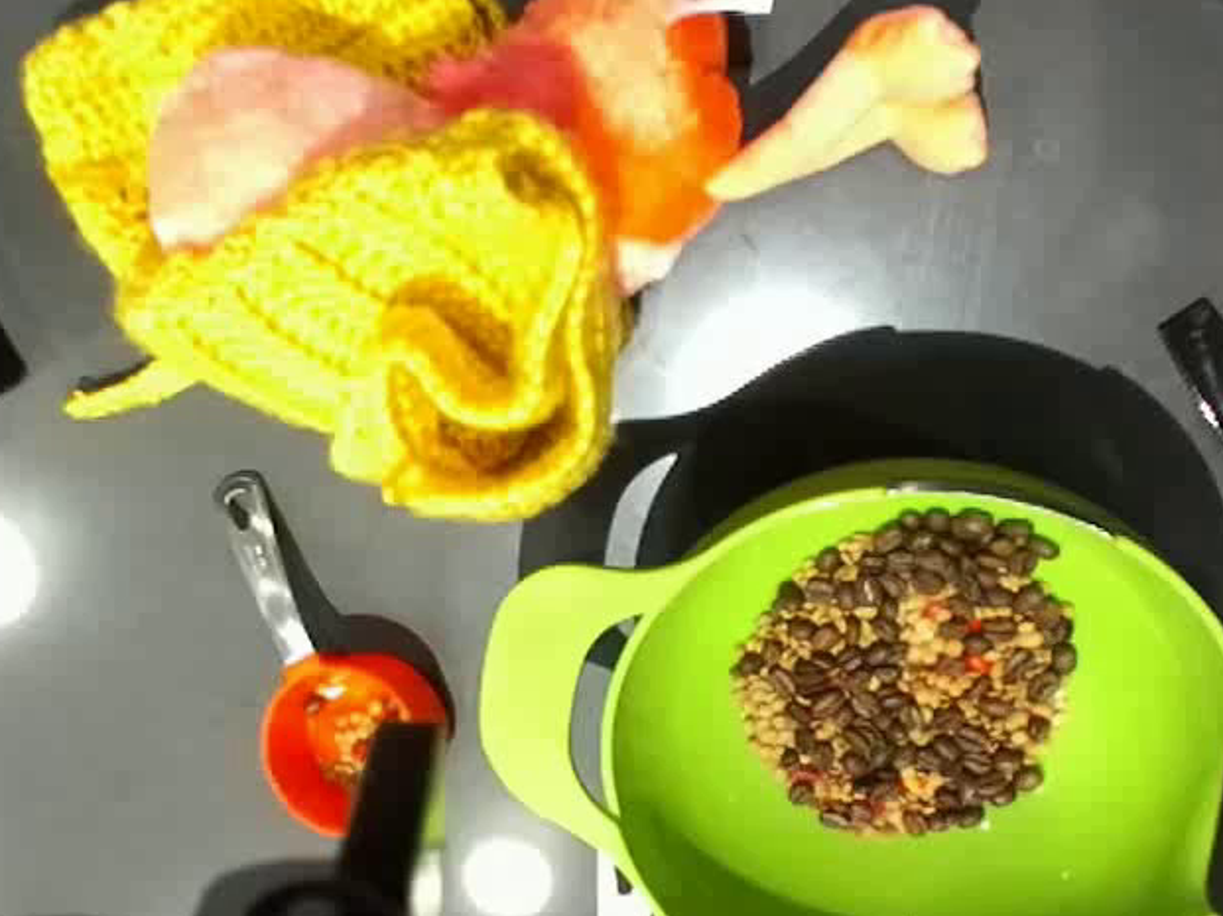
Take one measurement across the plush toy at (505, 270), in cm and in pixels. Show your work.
Real size ≈ 13.1 cm
Edge pixels: (505, 28), (505, 519)
Size in pixels = 519 − 28 = 491 px
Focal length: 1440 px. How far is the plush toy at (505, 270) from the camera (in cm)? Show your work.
Distance from the camera = focal length × real size ÷ size in pixels = 1440 × 13.1 ÷ 491 = 38.4 cm
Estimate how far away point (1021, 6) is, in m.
0.413
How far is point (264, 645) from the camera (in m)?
0.542
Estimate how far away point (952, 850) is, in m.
0.508
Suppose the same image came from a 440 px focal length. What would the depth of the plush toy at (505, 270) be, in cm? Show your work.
Distance from the camera = focal length × real size ÷ size in pixels = 440 × 13.1 ÷ 491 = 11.7 cm
